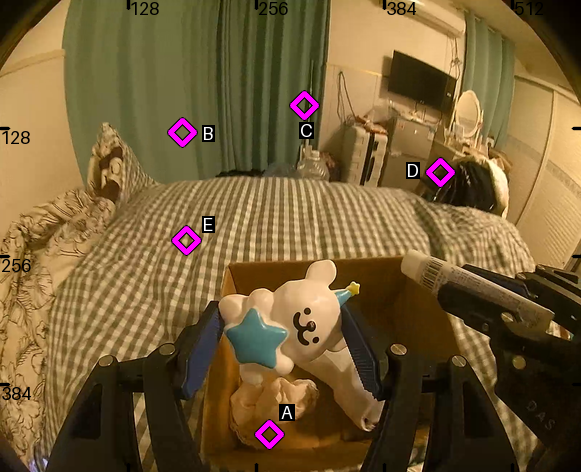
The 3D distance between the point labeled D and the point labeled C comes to one hundred twenty-nine centimetres.
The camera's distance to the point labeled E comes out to thirty-seven centimetres.
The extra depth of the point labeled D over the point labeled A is one hundred four centimetres.
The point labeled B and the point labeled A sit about one hundred forty-three centimetres from each other.
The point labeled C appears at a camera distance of one hundred seventy-two centimetres.
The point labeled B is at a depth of one hundred twelve centimetres.
